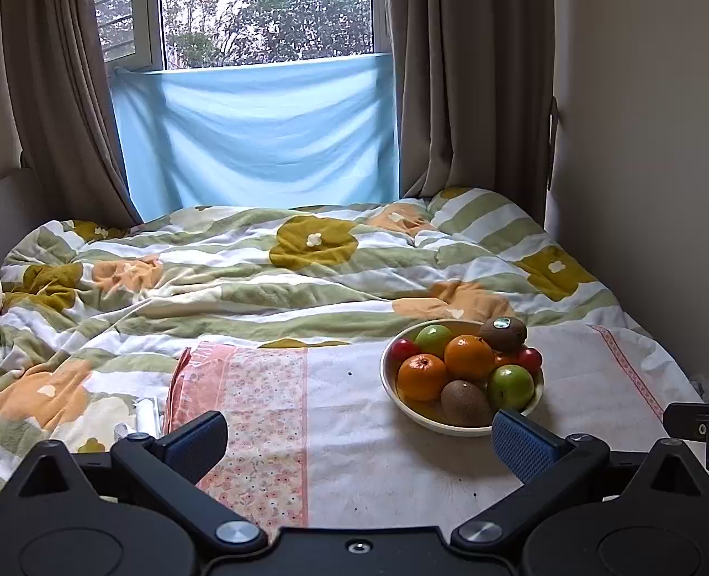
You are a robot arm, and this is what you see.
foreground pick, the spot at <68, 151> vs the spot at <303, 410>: The spot at <303, 410>
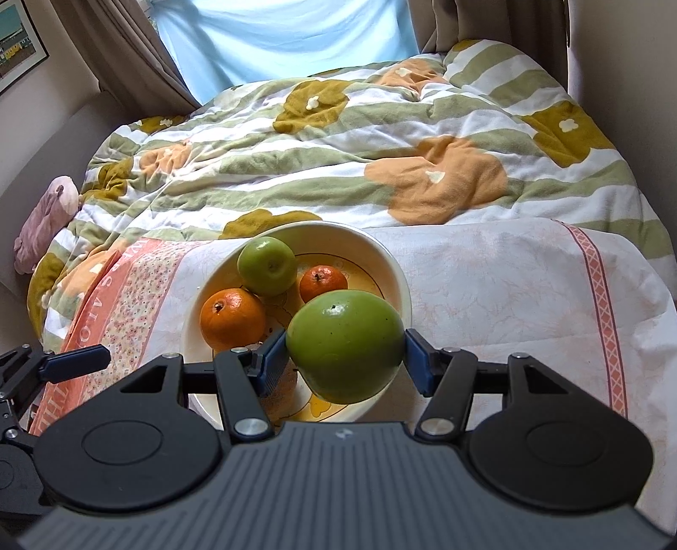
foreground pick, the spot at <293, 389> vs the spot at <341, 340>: The spot at <341, 340>
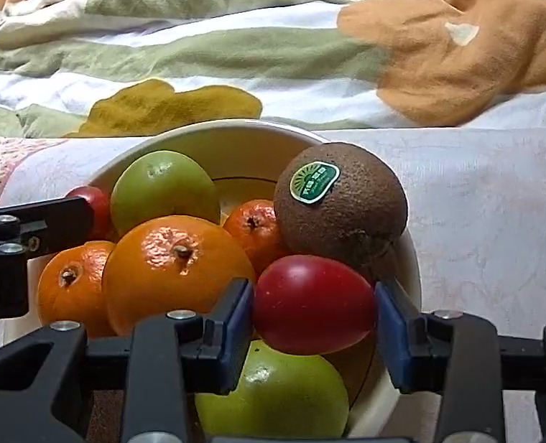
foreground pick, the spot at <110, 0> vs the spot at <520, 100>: The spot at <520, 100>
